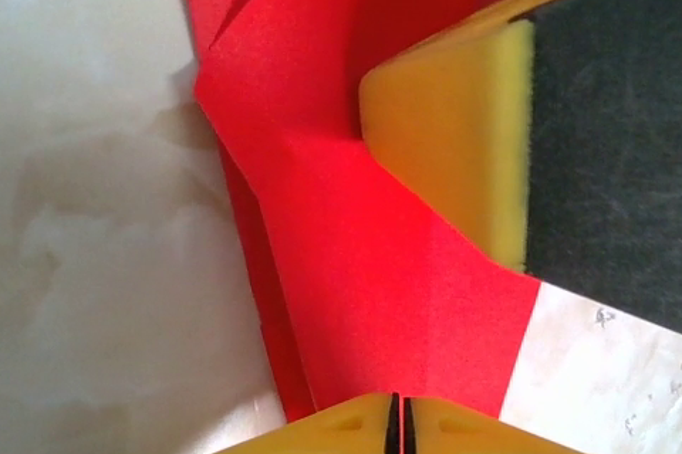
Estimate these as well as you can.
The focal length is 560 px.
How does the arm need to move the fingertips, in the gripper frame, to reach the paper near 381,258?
Looks like 0.004 m left, 0.015 m up and 0.029 m forward.
